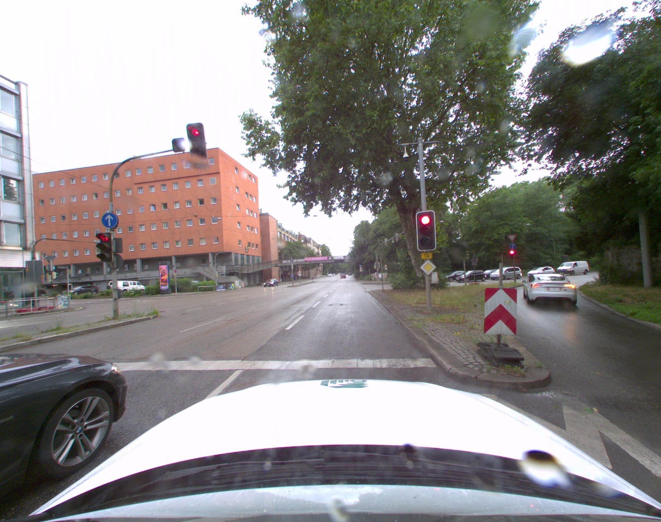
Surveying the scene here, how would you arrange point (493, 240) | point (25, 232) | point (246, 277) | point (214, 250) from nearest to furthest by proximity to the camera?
1. point (25, 232)
2. point (493, 240)
3. point (214, 250)
4. point (246, 277)

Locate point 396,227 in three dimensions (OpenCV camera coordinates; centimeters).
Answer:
(1337, -659, 5728)

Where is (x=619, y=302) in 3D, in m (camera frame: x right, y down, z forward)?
(12.69, 1.78, 11.96)

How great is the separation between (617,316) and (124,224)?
248 feet

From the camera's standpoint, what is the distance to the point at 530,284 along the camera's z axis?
1313 centimetres

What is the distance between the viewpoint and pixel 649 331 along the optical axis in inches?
284

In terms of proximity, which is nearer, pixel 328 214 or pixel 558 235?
pixel 328 214

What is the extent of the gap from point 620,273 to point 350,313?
1891 cm

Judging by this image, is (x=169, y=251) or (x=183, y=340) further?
(x=169, y=251)

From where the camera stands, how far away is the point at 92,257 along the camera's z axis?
63140 mm

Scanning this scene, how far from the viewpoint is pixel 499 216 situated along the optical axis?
2139 inches

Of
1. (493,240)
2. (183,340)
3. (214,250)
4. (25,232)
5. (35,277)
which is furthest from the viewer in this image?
(214,250)

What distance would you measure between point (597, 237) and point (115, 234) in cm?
7721

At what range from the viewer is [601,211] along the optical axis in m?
18.1

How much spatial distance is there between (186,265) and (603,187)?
216 feet

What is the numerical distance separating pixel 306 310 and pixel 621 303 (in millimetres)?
13280

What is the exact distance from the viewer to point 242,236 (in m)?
65.2

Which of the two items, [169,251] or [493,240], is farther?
[169,251]

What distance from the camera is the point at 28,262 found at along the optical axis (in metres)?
19.7

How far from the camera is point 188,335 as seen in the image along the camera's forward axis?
7.86 metres

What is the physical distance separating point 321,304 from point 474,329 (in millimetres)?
9020

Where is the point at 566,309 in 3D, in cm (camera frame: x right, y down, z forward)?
(968, 195, 1124)

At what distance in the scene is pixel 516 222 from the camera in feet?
172
